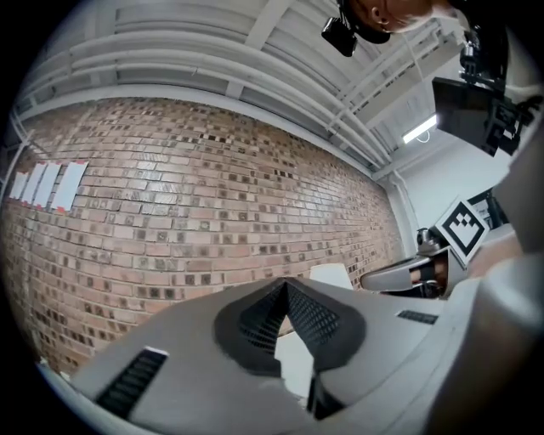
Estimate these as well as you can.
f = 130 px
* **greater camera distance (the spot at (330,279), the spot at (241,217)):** the spot at (241,217)
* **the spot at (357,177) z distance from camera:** 65.7 inches
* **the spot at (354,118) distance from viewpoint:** 43.9 inches
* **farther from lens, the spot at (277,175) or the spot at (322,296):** the spot at (277,175)
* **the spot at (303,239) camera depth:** 31.3 inches
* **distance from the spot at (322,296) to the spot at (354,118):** 68.6 inches
